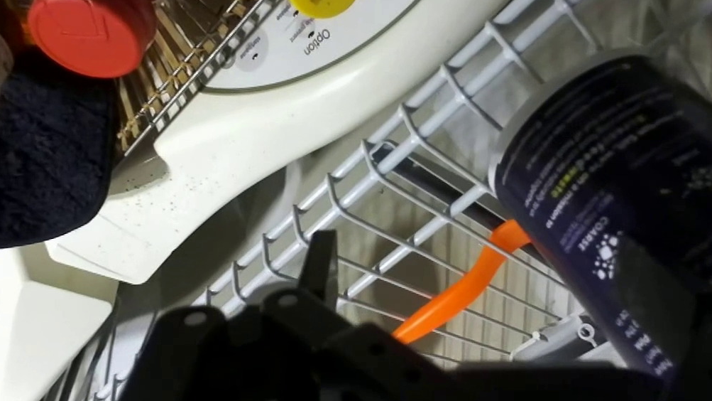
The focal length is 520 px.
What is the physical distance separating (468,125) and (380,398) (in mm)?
160

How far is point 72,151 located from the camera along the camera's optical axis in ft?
1.46

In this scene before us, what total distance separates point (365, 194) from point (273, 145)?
22.3cm

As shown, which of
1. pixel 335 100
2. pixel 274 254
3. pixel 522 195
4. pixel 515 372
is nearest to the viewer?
pixel 515 372

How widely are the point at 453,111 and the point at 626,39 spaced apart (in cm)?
7.7

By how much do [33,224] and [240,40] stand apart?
0.23 meters

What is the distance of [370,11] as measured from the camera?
36.6 cm

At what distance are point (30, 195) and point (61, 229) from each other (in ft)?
0.13

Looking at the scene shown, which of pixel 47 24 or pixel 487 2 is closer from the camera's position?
pixel 47 24

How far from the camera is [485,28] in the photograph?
0.688ft

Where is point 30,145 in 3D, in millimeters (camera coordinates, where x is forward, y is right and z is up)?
(455, -275, 47)

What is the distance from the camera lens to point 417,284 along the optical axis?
310 millimetres

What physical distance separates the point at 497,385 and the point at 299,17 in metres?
0.35

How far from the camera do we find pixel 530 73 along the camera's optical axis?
0.680 feet

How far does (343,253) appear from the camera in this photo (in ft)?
0.89

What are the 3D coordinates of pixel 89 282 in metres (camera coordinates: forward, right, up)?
(0.596, -0.295, -0.090)

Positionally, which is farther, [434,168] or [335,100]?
[335,100]

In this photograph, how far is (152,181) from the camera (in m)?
0.50

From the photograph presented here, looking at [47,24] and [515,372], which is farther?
[47,24]

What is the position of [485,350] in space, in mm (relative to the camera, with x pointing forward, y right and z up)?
(392, 98, -112)

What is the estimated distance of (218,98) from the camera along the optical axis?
0.43 meters

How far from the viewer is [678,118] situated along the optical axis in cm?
15.0

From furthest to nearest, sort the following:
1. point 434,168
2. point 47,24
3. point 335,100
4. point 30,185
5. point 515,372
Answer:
1. point 30,185
2. point 335,100
3. point 47,24
4. point 434,168
5. point 515,372
